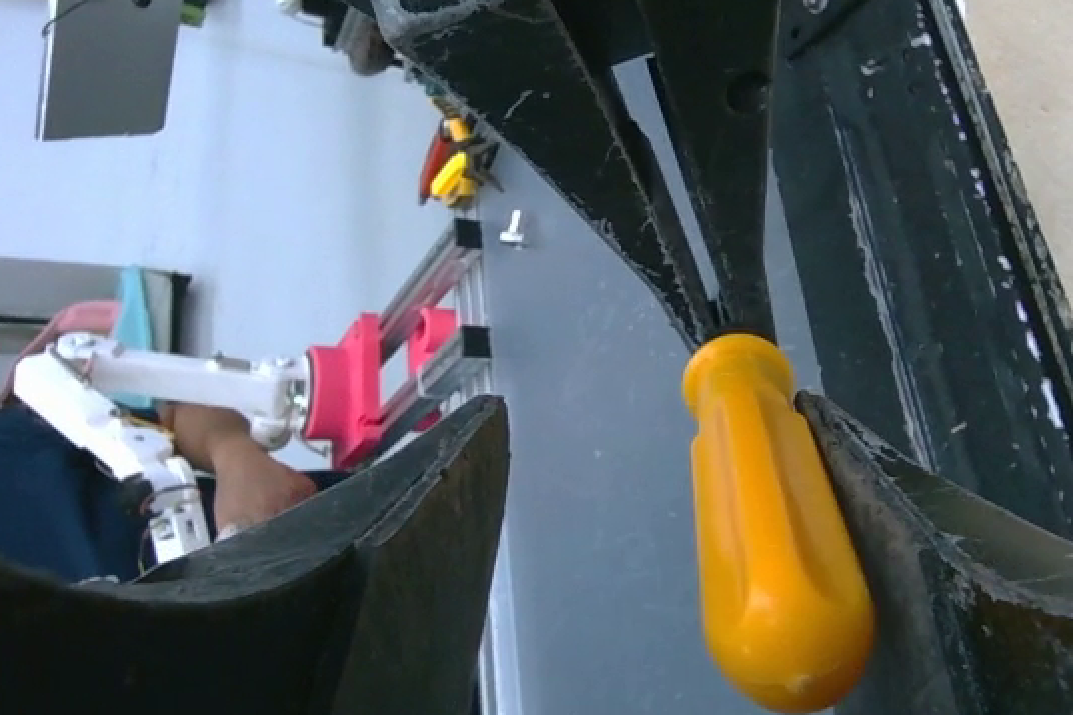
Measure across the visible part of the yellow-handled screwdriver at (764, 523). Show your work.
Actual size ≈ 1.7 cm
Edge pixels: (697, 529), (839, 517)
Size in pixels = √((839 − 697)² + (529 − 517)²) = 143 px
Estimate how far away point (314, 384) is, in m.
0.918
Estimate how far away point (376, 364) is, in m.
0.952
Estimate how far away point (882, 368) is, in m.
0.383
